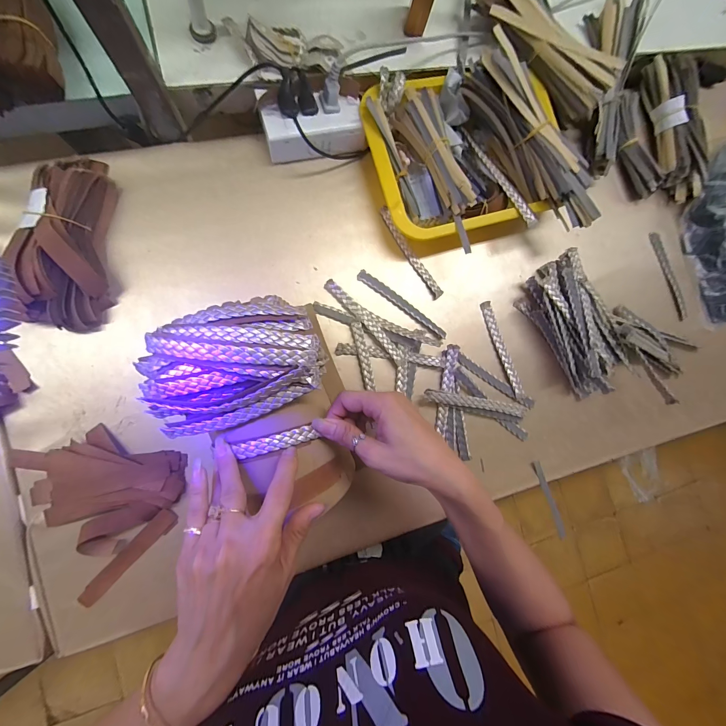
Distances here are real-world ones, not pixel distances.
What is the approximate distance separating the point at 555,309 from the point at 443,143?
247 mm

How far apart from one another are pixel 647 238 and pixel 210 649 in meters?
0.694

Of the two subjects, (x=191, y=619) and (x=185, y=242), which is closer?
(x=191, y=619)

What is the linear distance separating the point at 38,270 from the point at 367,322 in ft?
1.098

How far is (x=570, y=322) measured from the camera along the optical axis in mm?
395

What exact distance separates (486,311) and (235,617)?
40.5 cm

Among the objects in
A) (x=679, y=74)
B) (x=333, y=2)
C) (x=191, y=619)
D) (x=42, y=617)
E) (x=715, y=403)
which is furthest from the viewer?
(x=715, y=403)

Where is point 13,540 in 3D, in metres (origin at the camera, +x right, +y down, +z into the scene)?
(-0.369, 0.188, 0.329)

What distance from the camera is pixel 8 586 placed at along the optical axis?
323 mm

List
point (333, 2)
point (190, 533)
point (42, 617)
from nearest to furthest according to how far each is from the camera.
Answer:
point (190, 533)
point (42, 617)
point (333, 2)

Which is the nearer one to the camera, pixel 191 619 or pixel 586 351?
pixel 191 619

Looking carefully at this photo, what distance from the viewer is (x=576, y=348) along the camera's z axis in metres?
0.397

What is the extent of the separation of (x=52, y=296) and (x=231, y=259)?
177mm

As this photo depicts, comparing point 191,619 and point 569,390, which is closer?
point 191,619

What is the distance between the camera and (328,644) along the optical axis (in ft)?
0.761

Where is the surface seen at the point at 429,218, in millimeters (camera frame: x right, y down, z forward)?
(87, -190, 410)

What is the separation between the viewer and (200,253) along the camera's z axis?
1.222 feet

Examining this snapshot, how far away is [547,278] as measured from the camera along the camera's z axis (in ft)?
1.304

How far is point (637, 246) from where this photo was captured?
0.464m

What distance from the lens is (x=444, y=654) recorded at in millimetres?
195

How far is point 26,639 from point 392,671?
0.396 m

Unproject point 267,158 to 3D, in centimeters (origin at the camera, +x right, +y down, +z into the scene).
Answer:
(-12.0, -25.7, 39.3)

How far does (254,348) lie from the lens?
0.765ft
